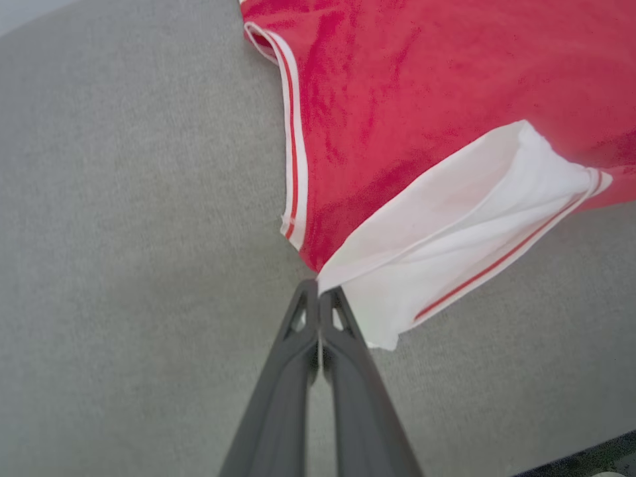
The spot at pixel [46, 55] vs the spot at pixel [434, 379]: is the first one nearer the camera?
(a) No
(b) Yes
-> a
Which is the far one, the spot at pixel [40, 142] or the spot at pixel [228, 279]?
(a) the spot at pixel [228, 279]
(b) the spot at pixel [40, 142]
-> b
How far is the spot at pixel [97, 413] from the spot at pixel [228, 279]?
(a) 0.088 m
(b) 0.136 m
(c) 0.209 m
-> b
Which sits further from the lens, the spot at pixel [97, 413] or the spot at pixel [79, 72]?
(a) the spot at pixel [79, 72]
(b) the spot at pixel [97, 413]
-> a
